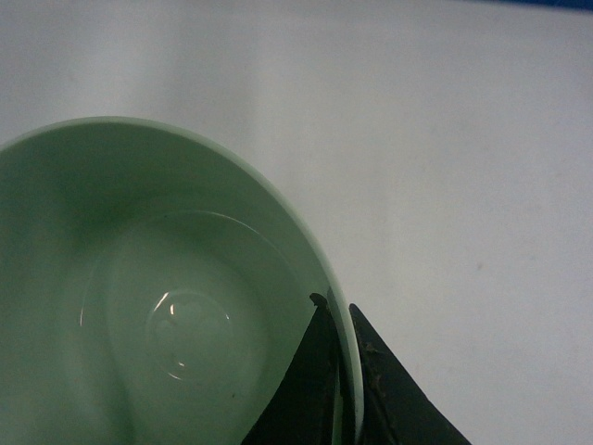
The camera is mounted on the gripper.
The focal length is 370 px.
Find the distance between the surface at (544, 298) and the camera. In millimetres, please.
It's about 198 millimetres away.
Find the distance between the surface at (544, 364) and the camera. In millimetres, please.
It's about 187 millimetres away.
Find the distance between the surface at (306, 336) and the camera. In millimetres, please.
It's about 79 millimetres away.
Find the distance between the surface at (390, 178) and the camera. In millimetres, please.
It's about 214 millimetres away.
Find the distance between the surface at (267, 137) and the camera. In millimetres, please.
It's about 216 millimetres away.
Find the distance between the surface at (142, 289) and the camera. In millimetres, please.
It's about 125 millimetres away.
